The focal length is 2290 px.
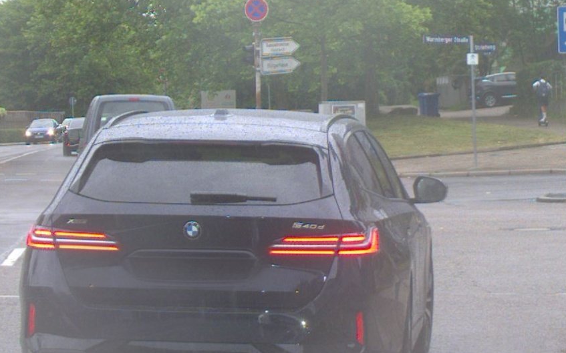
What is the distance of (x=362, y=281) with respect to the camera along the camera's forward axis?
10.1 meters

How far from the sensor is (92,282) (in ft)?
33.4

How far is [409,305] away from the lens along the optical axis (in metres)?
10.0

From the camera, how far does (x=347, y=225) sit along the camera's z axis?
10.0 metres

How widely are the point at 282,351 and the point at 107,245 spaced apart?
0.92 meters

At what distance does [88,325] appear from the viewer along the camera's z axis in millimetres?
10164

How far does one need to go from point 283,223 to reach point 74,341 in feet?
3.49

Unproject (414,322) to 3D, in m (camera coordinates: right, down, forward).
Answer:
(0.58, 0.64, 10.06)

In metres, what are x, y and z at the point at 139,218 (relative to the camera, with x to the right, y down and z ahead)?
(-0.63, 0.18, 10.12)

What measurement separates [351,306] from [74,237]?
1.27 m

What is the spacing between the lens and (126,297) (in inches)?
395

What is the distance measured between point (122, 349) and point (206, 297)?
438 mm

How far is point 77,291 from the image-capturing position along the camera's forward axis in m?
10.2

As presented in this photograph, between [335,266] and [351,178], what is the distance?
1.29ft

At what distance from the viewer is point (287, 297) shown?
10.1m

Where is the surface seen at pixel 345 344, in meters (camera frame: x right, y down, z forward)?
(0.27, 0.73, 10.06)

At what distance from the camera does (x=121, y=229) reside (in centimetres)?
1021

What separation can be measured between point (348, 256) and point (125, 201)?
3.32 ft
